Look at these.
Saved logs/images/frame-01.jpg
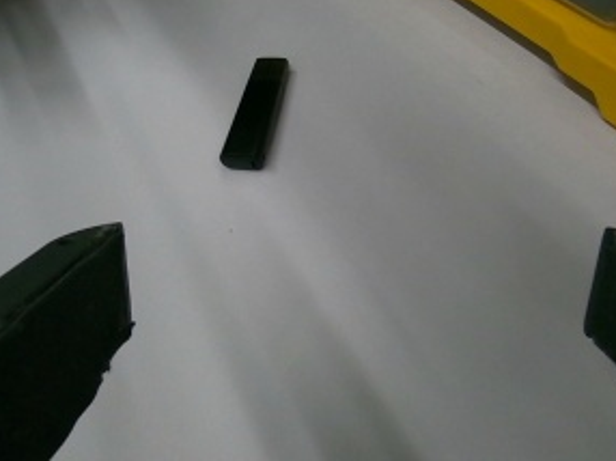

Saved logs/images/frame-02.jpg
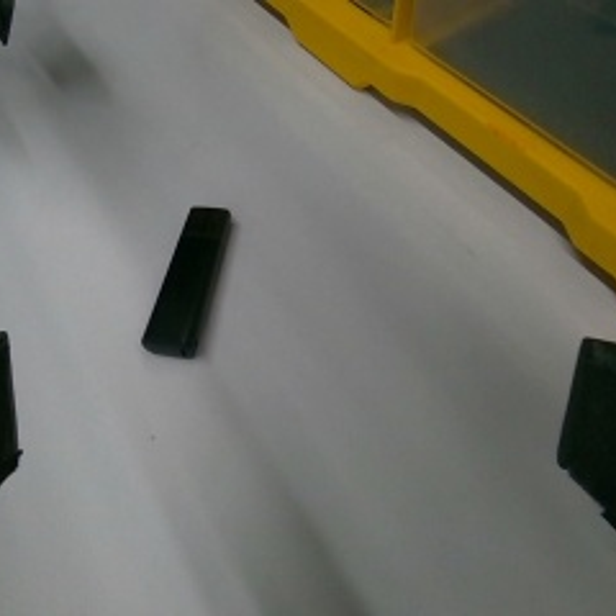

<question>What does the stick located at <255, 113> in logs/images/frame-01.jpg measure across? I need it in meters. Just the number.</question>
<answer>0.019</answer>
